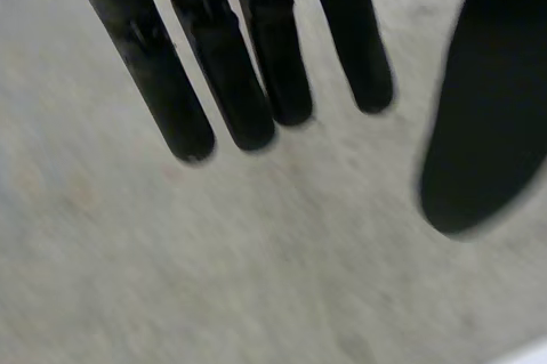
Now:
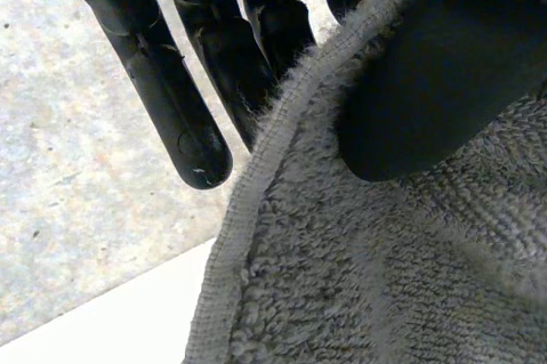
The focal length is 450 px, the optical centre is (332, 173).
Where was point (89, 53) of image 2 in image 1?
[248, 257]
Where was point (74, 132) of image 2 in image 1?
[225, 328]
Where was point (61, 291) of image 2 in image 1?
out of view
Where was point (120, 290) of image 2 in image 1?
out of view
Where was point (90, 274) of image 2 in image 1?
out of view
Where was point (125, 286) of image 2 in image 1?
out of view
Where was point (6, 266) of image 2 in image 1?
out of view
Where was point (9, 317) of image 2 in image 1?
out of view
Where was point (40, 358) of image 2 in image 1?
out of view
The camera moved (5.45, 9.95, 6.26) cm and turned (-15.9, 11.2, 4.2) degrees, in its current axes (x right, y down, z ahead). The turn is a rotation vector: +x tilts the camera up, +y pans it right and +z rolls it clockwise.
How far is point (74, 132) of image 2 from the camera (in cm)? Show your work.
Same point in image 1: (225, 328)
Lens distortion: small
Corrected for the turn = (225, 328) rotated by (15.9, -11.2, -4.2) degrees = (143, 213)
Parallax in y = 213 - 132 = 81 px
Pixels from centre = 213 - 173 = 40 px
Depth = (focal length * move down - pixels from centre * move ahead) / parallax = (450 * 9.95 - 40 * 6.26) / 81 = (4477.5 - 250.4) / 81 = 4227.1 / 81 = 52.2 cm
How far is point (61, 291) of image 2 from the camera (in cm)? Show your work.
Same point in image 1: out of view, so can't triangulate
Depth by eye ≈ 51.9 cm
